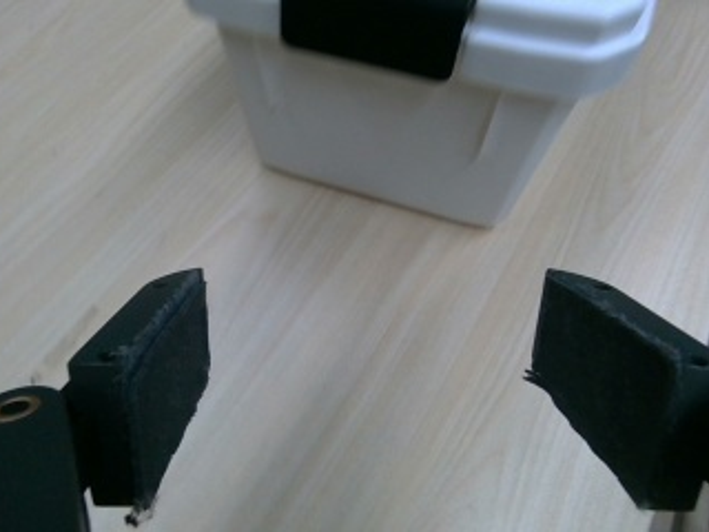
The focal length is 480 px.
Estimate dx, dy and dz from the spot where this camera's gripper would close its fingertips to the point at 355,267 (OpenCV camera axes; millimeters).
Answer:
(-3, -7, 161)

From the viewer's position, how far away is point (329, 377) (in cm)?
24.7

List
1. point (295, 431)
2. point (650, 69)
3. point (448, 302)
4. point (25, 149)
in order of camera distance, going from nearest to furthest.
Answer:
point (295, 431), point (448, 302), point (25, 149), point (650, 69)

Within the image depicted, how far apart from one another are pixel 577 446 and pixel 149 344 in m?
0.23

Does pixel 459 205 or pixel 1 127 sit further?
pixel 1 127

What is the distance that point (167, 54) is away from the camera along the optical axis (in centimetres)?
35.7

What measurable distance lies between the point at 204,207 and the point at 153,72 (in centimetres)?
13.3

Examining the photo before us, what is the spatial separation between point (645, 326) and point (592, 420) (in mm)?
20

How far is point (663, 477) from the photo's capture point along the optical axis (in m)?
0.07

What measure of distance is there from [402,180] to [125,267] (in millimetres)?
168

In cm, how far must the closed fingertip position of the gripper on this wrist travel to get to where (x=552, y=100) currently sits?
12.1

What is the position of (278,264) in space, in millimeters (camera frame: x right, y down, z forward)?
(-44, -1, 276)

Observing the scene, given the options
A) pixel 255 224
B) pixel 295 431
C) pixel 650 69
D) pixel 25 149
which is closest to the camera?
pixel 295 431

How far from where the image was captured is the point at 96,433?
0.07 metres

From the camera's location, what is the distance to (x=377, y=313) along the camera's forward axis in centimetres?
26.3

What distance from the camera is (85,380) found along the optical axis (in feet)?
0.21

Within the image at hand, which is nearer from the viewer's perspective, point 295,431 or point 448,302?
point 295,431

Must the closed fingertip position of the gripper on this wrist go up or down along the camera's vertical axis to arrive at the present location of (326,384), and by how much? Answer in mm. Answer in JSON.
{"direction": "down", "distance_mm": 53}

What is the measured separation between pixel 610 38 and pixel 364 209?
0.522 feet

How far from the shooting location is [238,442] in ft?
0.77

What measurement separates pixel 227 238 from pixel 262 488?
0.458 feet

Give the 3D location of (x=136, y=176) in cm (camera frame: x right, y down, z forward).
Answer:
(-14.2, -5.8, 30.5)

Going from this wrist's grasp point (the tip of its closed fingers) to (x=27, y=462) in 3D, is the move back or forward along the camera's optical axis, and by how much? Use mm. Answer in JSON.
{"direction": "back", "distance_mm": 61}

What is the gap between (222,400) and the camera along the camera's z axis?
0.795 ft

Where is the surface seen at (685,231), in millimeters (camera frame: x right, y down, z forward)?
(191, -20, 285)

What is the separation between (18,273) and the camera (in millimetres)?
274

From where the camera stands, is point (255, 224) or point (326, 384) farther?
point (255, 224)
